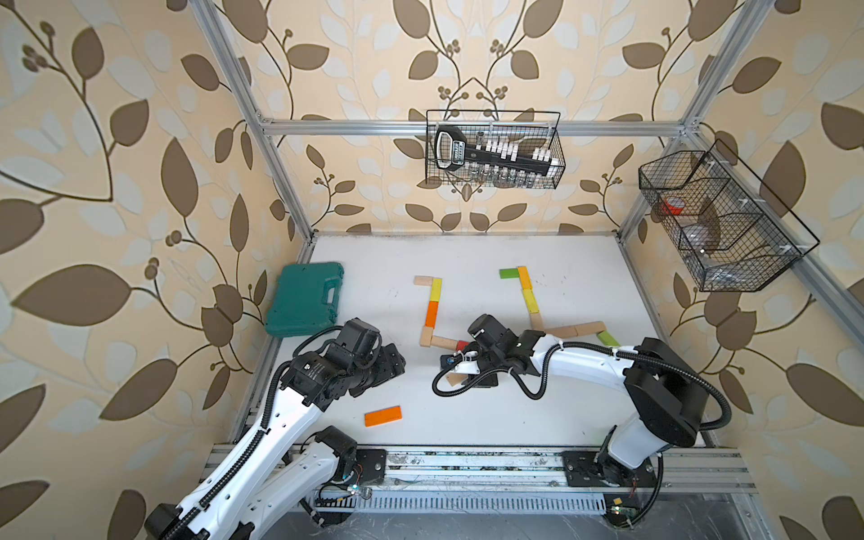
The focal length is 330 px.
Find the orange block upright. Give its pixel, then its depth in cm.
(430, 318), 100.6 cm
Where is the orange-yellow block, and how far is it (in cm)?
(524, 273), 110.1 cm
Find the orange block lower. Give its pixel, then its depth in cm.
(393, 414), 83.0 cm
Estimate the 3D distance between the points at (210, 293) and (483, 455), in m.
0.746
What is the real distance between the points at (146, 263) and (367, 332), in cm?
43.2
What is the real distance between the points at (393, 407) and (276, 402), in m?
0.411
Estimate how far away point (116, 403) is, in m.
0.549
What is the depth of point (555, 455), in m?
0.781
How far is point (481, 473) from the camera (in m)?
0.750
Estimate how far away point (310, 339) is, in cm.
70.1
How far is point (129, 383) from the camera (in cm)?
57.8
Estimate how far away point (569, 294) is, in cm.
105.7
